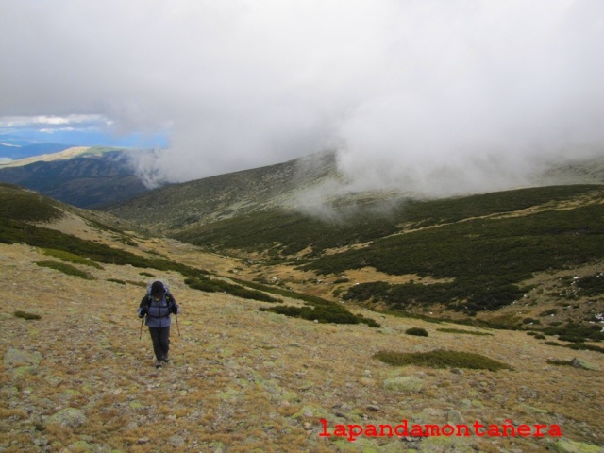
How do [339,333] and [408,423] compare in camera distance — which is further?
[339,333]

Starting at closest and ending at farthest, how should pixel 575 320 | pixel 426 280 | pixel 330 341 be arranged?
pixel 330 341 < pixel 575 320 < pixel 426 280

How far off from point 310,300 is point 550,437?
26252mm

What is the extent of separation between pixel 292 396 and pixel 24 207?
93.9 metres

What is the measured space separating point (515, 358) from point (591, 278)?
34440 mm

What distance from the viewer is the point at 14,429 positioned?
6.38 meters

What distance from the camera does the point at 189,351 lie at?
12.1 m

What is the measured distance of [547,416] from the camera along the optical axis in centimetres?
971

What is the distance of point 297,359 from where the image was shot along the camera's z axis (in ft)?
43.0

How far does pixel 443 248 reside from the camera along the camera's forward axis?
70.5 metres

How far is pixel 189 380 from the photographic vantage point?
386 inches

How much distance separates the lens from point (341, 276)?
69438mm

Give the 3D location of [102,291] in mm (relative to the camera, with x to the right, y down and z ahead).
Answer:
(-11603, 3758, 19812)

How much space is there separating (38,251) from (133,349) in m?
21.5

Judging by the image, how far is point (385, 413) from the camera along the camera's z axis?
918 cm

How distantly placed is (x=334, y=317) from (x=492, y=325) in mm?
20509

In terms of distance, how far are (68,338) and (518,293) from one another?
159 ft

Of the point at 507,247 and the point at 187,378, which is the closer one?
the point at 187,378

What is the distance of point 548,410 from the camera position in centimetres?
1018

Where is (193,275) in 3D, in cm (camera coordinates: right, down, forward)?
(-1196, 538, 3772)

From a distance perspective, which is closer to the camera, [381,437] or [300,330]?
[381,437]

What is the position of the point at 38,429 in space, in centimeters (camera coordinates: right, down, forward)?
(-505, 389, 652)

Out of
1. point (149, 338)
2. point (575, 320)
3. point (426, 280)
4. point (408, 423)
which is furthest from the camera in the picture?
point (426, 280)
